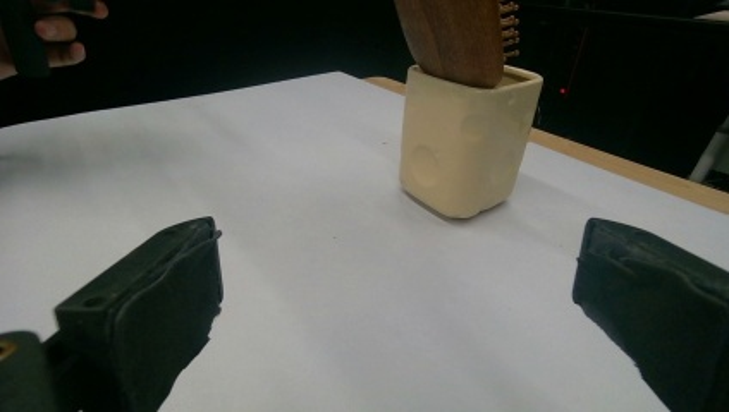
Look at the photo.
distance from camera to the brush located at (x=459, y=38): 233 millimeters
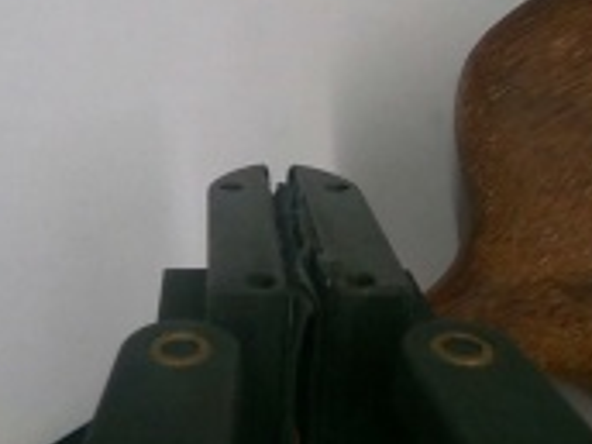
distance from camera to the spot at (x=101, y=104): 143 millimeters
